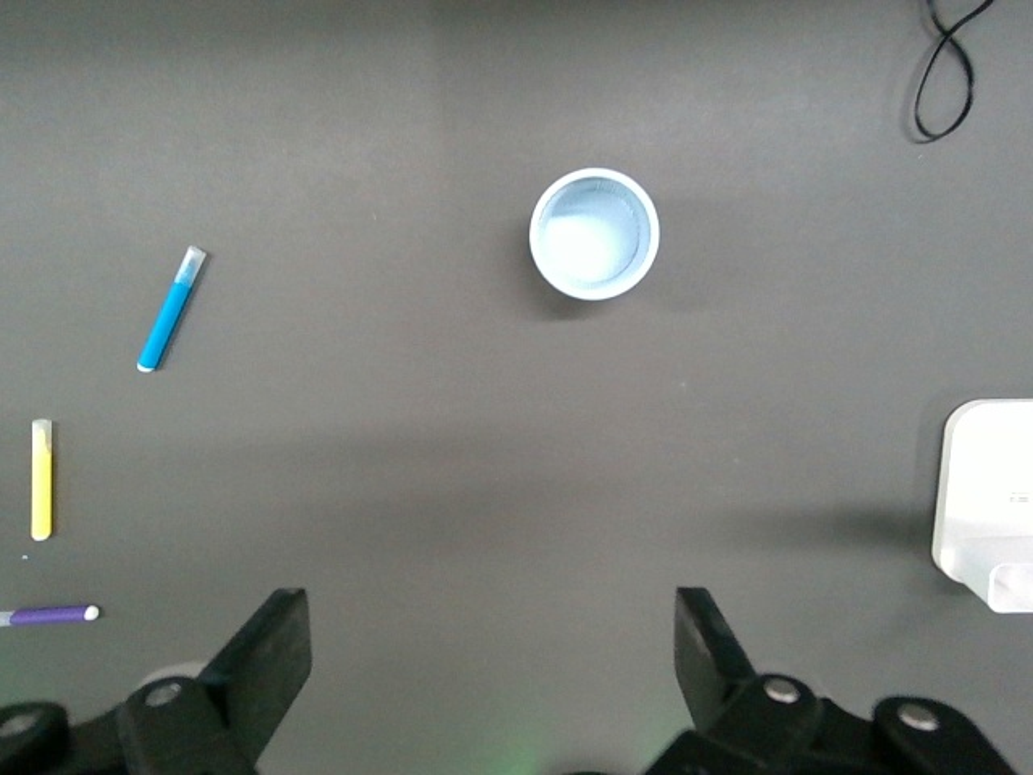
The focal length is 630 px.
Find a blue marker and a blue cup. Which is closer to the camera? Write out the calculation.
Blue marker: at (170, 309), depth ≈ 58.2 cm
Blue cup: at (594, 234), depth ≈ 51.1 cm
Comparison: 51.1 < 58.2
Closer to the camera: blue cup
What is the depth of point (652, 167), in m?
0.518
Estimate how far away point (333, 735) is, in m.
0.690
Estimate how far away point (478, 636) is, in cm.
64.2
